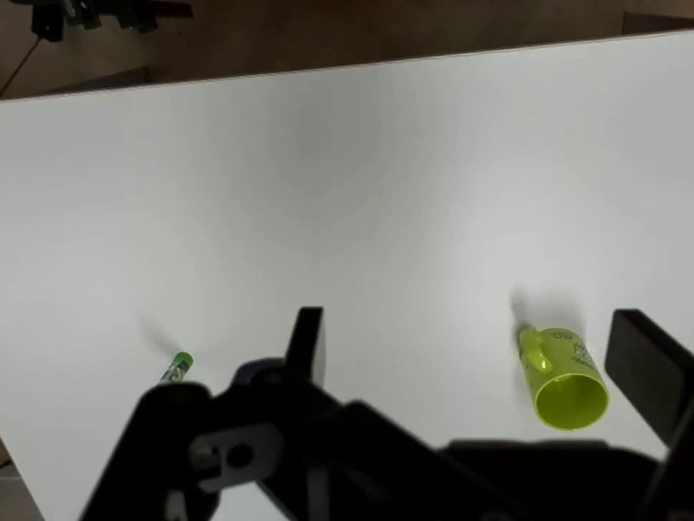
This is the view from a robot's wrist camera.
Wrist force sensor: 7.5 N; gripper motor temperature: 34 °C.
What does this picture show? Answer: A black robotic gripper is over a white table that holds a yellow-green mug lying on its side and a small green-capped object.
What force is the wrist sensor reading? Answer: 7.5 N
distance from the spot at (428, 86) to the cup at (559, 359) (millimetres)? Answer: 347
Please tell me the depth of the spot at (417, 312) as seen from the camera. Give it in millimetres. Answer: 687
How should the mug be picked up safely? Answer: Grip it gently around its body or by the handle, without squeezing too hard.
Report the depth value at the spot at (158, 147). Give it in millimetres. Answer: 632
